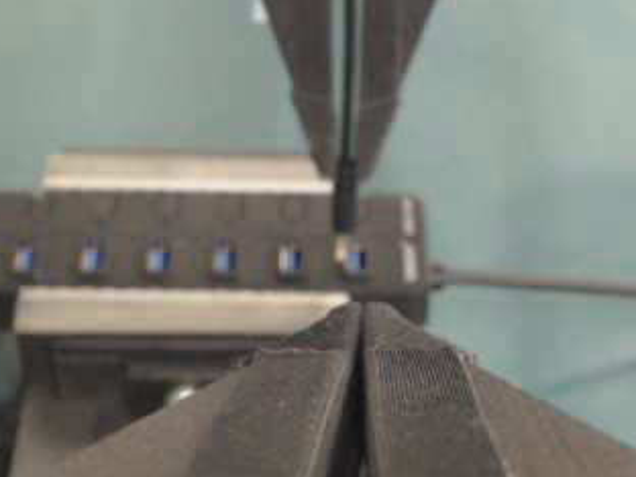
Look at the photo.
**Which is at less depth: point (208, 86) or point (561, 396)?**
point (561, 396)

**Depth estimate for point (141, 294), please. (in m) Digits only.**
0.406

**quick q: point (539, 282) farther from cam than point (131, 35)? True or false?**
false

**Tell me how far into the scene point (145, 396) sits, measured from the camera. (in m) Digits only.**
0.408

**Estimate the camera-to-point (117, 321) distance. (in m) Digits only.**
0.399

